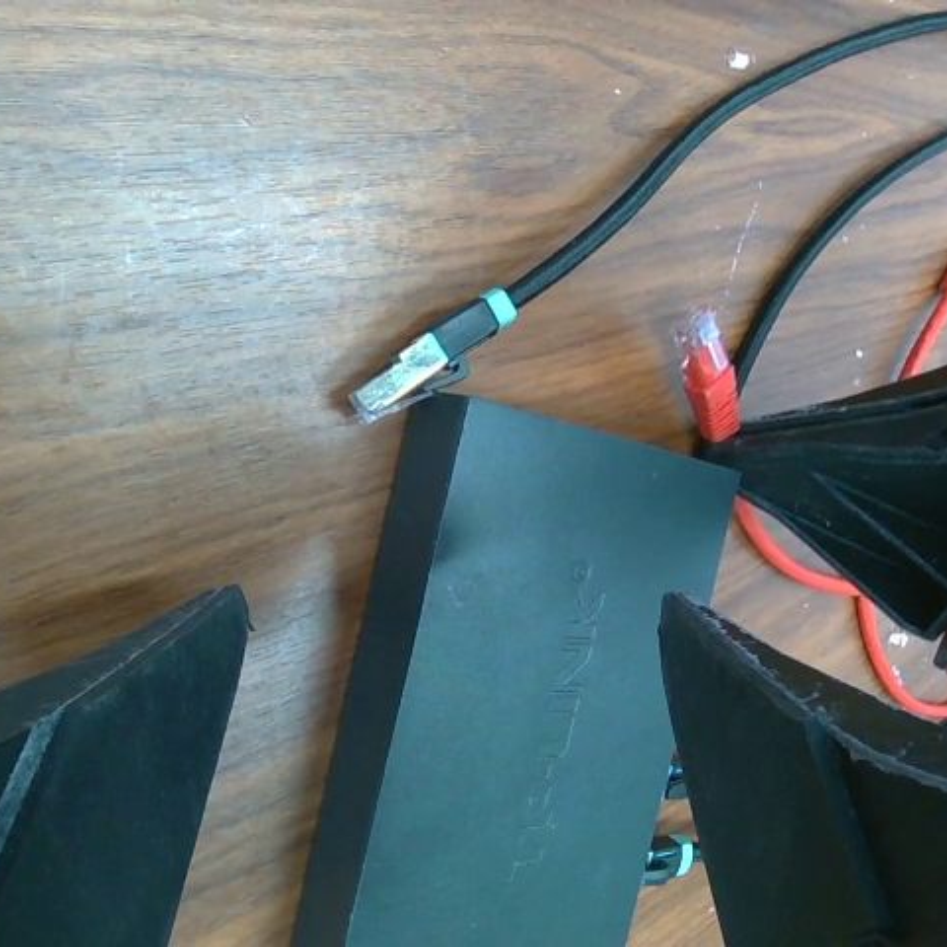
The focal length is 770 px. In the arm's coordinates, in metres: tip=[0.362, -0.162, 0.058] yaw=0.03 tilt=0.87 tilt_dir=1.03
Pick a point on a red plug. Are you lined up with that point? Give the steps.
Red plug: pixel (709, 375)
Spot straight below the gripper: (352, 556)
Offset right in the picture: about 0.101 m
Offset up in the picture: about 0.044 m
Picture right, in the arm's axes = (cos(yaw), sin(yaw)) = (cos(0.03), sin(0.03)) = (1.000, 0.030)
Picture up, in the arm's axes = (-sin(yaw), cos(yaw)) = (-0.030, 1.000)
Move = offset right * picture right + offset up * picture up = 0.101 * (1.000, 0.030) + 0.044 * (-0.030, 1.000) = (0.100, 0.047) m
Goal = tip + move = (0.362, -0.162) + (0.100, 0.047) = (0.462, -0.115) m
Distance to move = sqrt(0.100^2 + 0.047^2) = 0.110 m
Lined up (within 0.02 m)? 0.110 >= 0.02, so no
